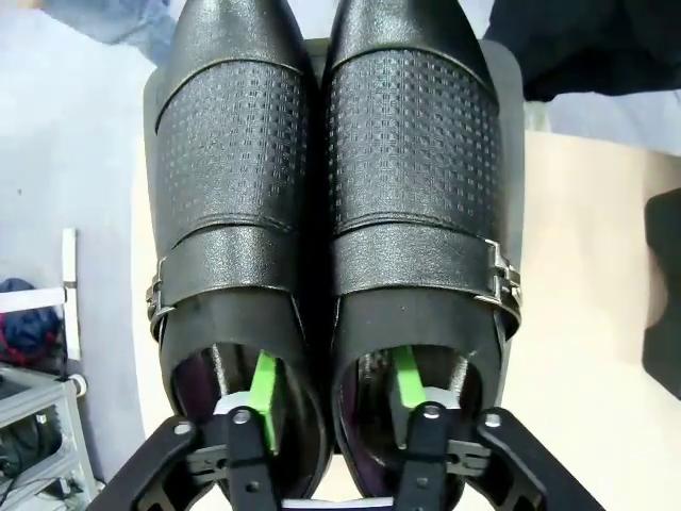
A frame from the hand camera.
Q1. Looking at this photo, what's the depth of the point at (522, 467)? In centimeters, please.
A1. Around 8.0 cm.

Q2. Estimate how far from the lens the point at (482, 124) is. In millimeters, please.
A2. Around 131 mm.

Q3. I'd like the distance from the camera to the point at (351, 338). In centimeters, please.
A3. Around 11.7 cm.

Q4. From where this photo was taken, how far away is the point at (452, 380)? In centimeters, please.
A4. Around 12.9 cm.

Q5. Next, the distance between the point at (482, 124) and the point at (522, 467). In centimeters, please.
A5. Around 11.5 cm.

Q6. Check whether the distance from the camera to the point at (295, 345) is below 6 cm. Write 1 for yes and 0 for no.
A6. 0

